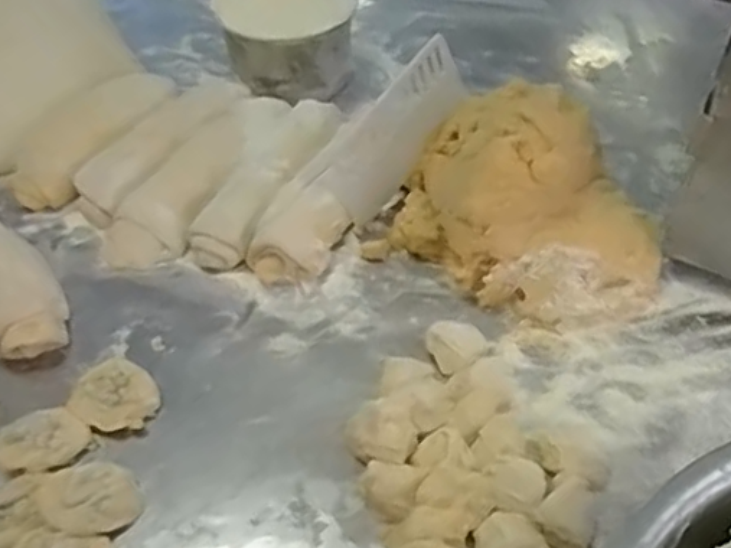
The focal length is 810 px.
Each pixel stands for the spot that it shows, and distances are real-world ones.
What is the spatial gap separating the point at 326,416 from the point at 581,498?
19.8 cm

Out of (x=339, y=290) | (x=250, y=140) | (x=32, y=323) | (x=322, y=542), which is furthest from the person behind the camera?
(x=250, y=140)

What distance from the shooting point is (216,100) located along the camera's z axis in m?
0.837

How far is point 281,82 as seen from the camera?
876 millimetres

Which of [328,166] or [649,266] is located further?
[328,166]

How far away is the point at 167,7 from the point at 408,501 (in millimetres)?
776

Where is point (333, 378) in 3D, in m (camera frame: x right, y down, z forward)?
(-0.025, 0.083, 0.646)

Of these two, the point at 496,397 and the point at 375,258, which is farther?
the point at 375,258

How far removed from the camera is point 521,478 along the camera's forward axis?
54.9 centimetres

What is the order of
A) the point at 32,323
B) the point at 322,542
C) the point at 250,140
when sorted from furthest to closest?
1. the point at 250,140
2. the point at 32,323
3. the point at 322,542

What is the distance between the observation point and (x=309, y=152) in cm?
75.9

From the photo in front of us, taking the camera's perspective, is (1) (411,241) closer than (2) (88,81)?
Yes

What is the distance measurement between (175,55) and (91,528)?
0.604 meters

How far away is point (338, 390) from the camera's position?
0.637 metres

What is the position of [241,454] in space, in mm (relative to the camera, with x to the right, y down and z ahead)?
(-91, 134, 609)

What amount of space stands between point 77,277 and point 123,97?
20.8 cm

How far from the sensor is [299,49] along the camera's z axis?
0.843 m

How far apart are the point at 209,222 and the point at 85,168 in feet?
0.497

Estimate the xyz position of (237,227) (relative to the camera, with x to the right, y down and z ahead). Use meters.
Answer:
(-0.112, -0.041, 0.716)

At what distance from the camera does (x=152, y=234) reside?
73.4 cm

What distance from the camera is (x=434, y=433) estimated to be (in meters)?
0.579

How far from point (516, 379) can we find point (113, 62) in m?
0.539

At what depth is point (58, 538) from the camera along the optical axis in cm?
55.0
